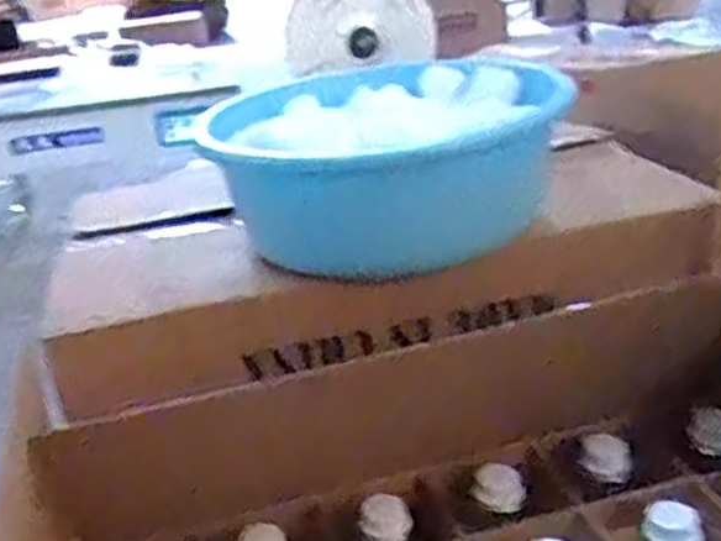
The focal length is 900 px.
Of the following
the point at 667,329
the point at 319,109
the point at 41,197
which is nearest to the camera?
the point at 667,329

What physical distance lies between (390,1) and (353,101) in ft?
4.759

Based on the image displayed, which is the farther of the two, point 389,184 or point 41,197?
point 41,197

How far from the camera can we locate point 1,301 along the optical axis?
236.8 centimetres

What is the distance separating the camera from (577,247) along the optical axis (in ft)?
2.910

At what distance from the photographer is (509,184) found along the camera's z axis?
0.758 meters

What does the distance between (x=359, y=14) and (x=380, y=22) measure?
0.075 m

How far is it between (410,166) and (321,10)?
70.00 inches

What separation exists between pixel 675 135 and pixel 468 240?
555mm

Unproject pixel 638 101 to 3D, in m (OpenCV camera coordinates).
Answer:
(0.394, -0.239, 1.290)

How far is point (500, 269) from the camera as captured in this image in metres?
0.938

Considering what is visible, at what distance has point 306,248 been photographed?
0.803 metres

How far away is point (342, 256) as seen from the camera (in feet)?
2.623

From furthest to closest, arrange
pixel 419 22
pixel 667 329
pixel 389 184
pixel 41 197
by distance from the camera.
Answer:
pixel 41 197
pixel 419 22
pixel 667 329
pixel 389 184

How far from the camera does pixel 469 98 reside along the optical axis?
2.995 ft

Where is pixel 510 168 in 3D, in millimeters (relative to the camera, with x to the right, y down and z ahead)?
(123, -84, 746)

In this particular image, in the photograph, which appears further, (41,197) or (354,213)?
(41,197)

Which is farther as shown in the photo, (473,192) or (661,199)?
(661,199)

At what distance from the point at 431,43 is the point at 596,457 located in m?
1.666

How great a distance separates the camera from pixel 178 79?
244.0 cm

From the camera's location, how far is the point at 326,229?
78.6cm

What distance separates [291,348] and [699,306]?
35.7 cm

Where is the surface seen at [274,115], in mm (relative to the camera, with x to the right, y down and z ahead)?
(-84, -152, 883)
